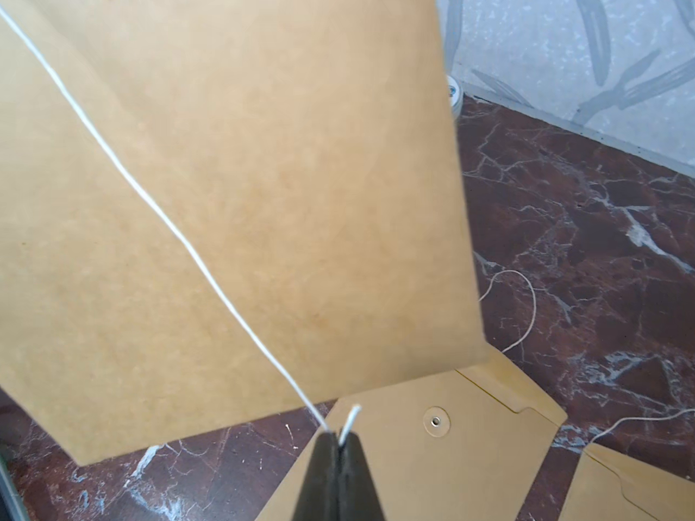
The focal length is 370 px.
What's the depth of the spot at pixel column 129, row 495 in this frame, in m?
0.365 meters

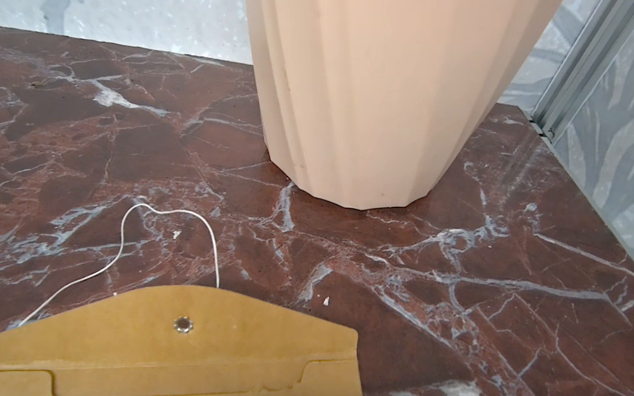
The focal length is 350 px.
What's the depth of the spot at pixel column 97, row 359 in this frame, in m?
0.159 meters

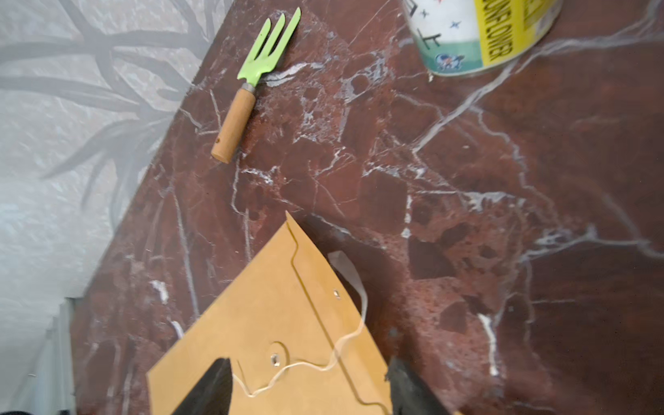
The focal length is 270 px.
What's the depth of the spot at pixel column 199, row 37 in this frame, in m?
0.481 meters

